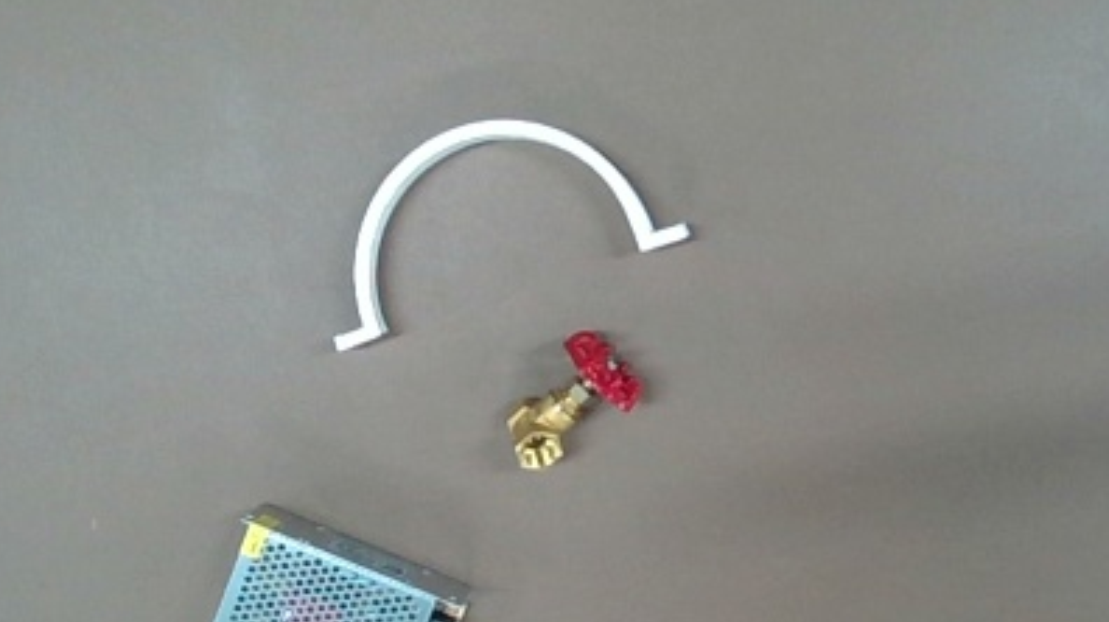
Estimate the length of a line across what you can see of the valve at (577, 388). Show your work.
True size ~ 7.3 cm
Edges: (511, 435), (619, 360)
Size in pixels = sqrt((619 - 511)**2 + (435 - 360)**2) = 131 px
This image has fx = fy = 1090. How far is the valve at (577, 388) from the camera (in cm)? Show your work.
Distance = focal length * true size / size in pixels = 1090 * 7.3 / 131 = 60.7 cm
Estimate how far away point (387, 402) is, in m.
0.614
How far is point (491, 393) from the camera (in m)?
0.613
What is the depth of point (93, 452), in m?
0.617
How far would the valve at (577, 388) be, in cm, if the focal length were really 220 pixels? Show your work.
Distance = focal length * true size / size in pixels = 220 * 7.3 / 131 = 12.3 cm
